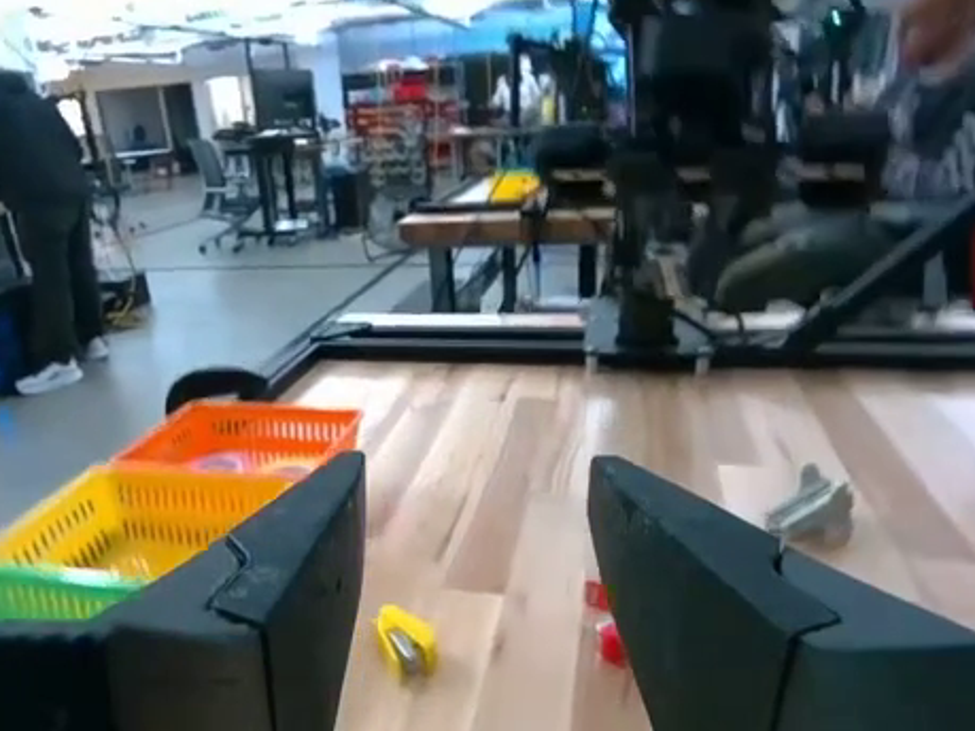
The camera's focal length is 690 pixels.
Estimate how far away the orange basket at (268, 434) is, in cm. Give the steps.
True size ≈ 15.8 cm
Opposite edges: (146, 433), (356, 442)
Size in the image = √((356 − 146)² + (442 − 433)²) = 210 px
Depth = focal length × true size / size in the image = 690 × 15.8 / 210 = 51.9 cm
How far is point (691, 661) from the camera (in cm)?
7.5
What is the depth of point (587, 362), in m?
0.735
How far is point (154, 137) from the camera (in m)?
5.062
